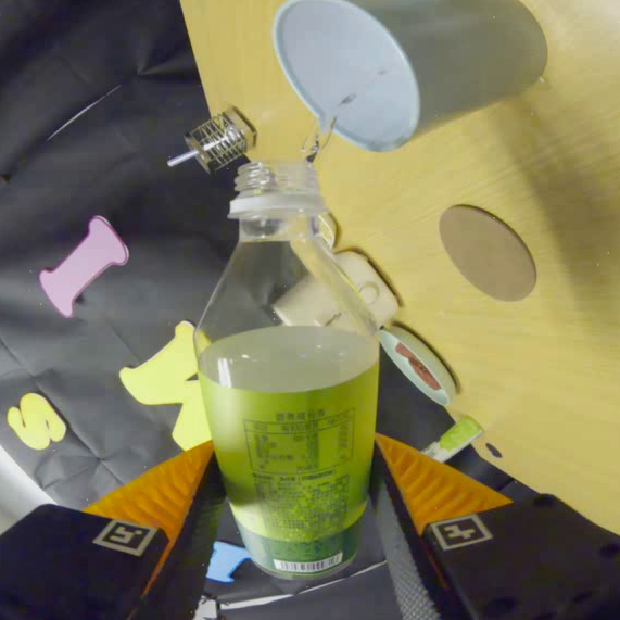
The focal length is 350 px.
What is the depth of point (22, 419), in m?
0.827
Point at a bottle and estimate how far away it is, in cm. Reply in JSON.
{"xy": [286, 352], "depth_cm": 9.8}
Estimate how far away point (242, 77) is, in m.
0.381
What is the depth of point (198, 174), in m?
0.778
